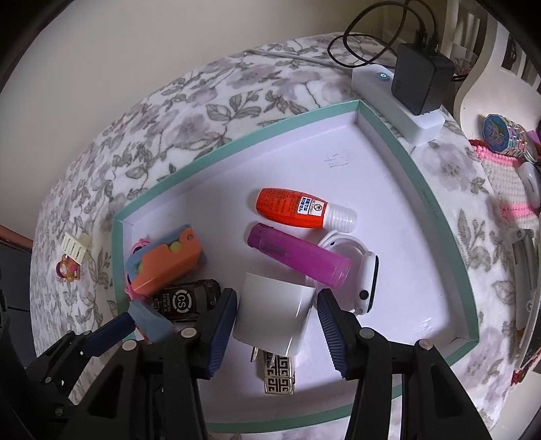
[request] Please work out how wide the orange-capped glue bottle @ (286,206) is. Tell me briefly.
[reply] The orange-capped glue bottle @ (286,206): about 2.5cm.
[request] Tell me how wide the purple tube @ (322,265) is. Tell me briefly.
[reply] It measures about 1.9cm.
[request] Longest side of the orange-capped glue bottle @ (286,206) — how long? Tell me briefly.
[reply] close to 7.5cm
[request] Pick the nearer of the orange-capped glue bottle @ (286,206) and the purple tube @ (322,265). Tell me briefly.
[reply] The purple tube is closer to the camera.
